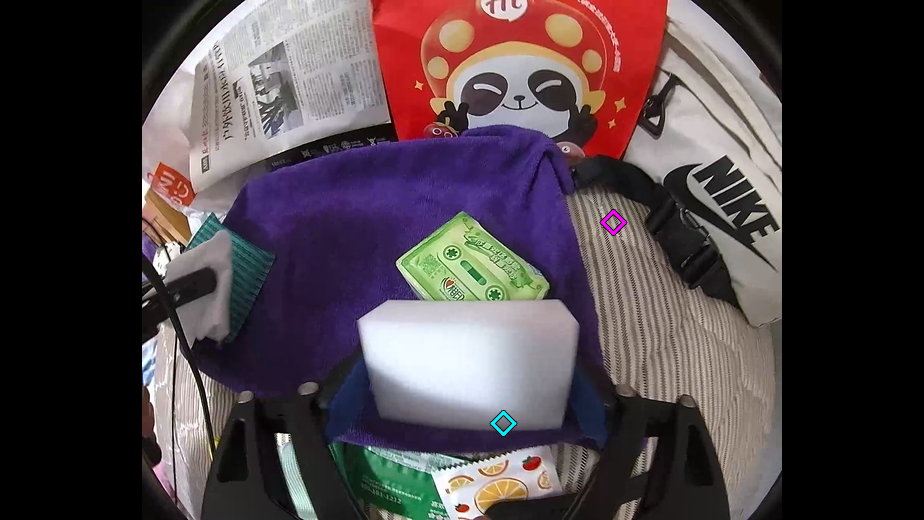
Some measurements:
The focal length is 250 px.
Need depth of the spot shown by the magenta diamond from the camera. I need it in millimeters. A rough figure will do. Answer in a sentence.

From where the picture was taken, the spot shown by the magenta diamond is about 185 mm away.

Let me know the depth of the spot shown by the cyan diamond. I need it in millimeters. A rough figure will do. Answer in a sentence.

Along the camera's viewing axis, the spot shown by the cyan diamond is 85 mm out.

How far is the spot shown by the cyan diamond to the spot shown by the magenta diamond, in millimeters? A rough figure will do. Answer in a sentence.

As the crow flies, the spot shown by the cyan diamond to the spot shown by the magenta diamond is 184 mm.

